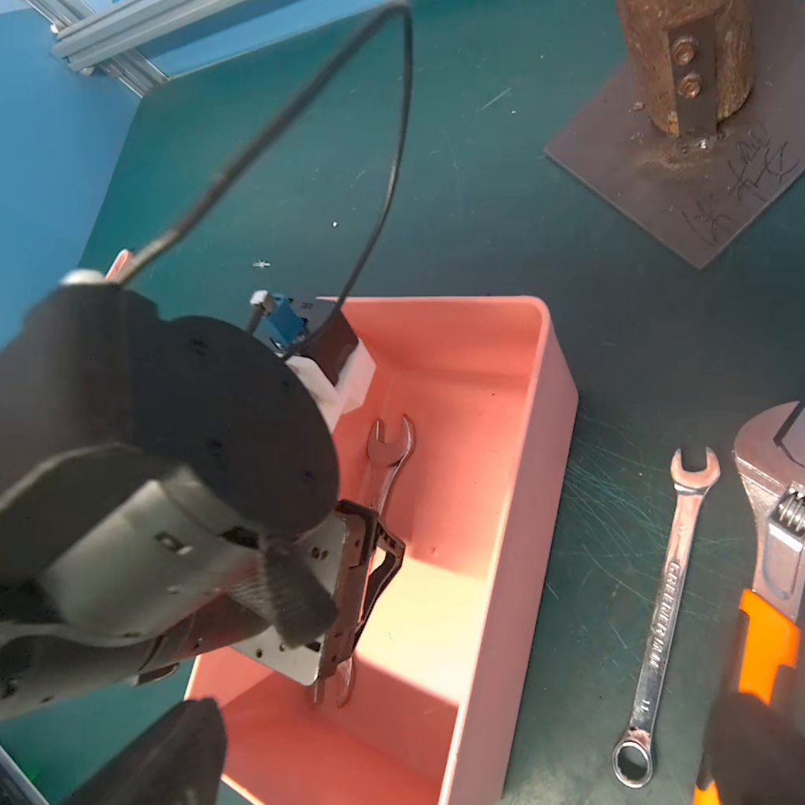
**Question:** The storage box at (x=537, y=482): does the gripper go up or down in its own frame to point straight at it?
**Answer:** down

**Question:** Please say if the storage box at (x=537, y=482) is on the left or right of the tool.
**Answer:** right

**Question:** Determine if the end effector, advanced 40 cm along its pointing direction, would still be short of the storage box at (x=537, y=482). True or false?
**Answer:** false

